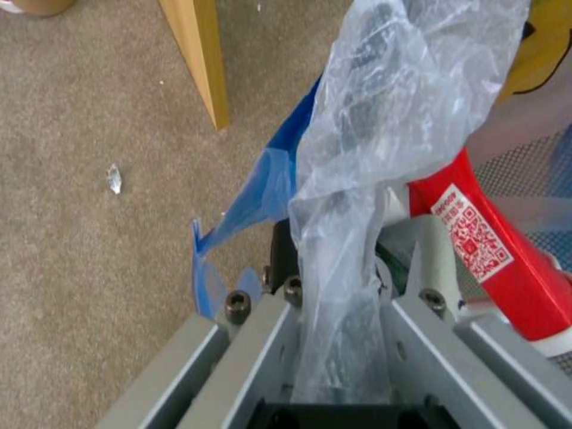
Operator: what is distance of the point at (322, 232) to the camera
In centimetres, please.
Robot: Roughly 10.3 cm.
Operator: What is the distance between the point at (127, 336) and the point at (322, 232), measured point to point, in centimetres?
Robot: Just about 38.9 cm.
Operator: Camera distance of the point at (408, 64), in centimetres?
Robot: 10.0 cm.
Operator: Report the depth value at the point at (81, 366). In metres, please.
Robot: That's 0.381 m.
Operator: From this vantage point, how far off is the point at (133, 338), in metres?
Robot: 0.395 m.
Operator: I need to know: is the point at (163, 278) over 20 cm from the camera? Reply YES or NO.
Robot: YES
